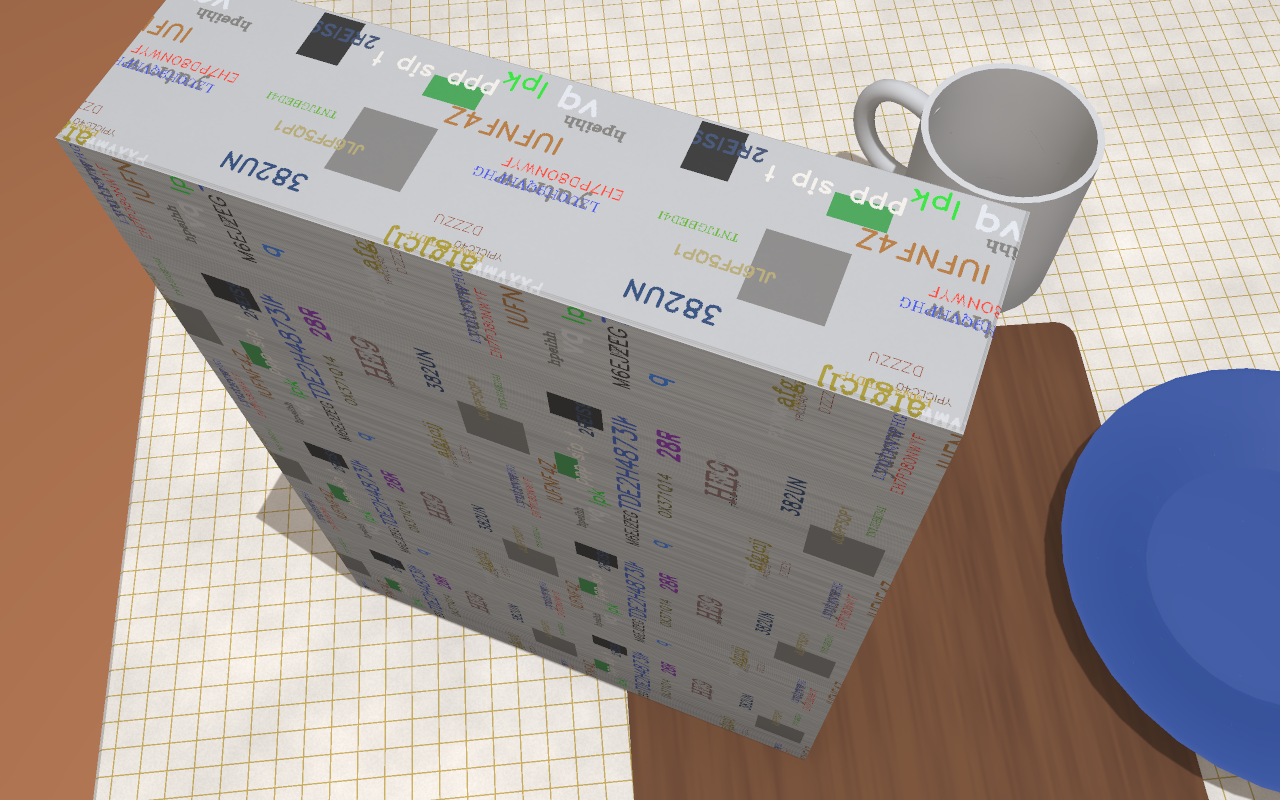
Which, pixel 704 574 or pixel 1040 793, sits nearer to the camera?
pixel 704 574

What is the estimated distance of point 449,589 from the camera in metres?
0.444

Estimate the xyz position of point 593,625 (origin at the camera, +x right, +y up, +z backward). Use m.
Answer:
(-0.016, -0.078, -0.411)

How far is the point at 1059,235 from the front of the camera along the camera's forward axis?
1.690ft

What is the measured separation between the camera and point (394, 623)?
0.490 metres

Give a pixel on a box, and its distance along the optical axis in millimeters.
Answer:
(558, 342), 242 millimeters

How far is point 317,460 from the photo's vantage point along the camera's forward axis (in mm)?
371

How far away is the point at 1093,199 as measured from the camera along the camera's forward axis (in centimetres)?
58.5

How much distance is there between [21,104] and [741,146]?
1.716 m

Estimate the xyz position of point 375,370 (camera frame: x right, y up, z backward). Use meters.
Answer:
(-0.065, 0.007, -0.291)

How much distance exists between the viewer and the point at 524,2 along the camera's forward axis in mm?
658

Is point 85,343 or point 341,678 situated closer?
point 341,678

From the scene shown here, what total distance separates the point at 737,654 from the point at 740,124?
0.326m

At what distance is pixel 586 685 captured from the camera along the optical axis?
1.561 ft

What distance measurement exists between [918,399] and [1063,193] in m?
0.305

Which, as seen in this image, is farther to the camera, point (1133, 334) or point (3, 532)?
point (3, 532)

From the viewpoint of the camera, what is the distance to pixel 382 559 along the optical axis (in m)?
0.444

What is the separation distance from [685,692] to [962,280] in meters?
0.254
